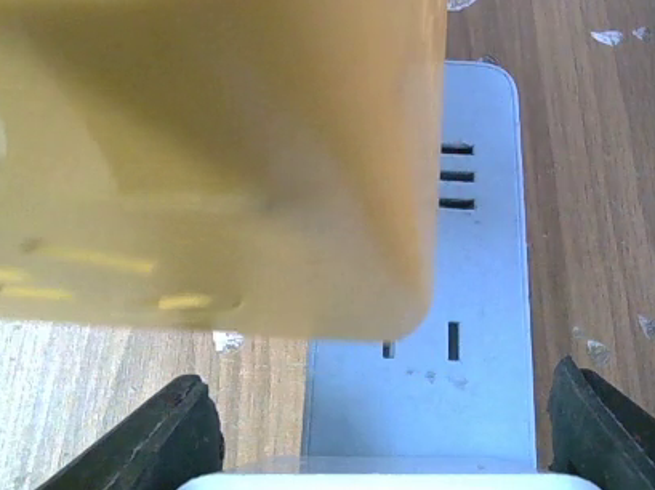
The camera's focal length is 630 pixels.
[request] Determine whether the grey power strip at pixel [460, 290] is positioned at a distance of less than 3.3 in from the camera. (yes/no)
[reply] no
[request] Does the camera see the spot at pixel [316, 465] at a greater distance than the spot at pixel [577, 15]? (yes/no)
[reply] no
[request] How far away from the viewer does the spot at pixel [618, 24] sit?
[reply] about 6.8 in
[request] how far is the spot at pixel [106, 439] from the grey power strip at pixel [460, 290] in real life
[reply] about 2.9 in
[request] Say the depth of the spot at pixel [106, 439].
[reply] about 2.9 in
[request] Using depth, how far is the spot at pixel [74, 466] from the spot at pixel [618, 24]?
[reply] about 7.0 in
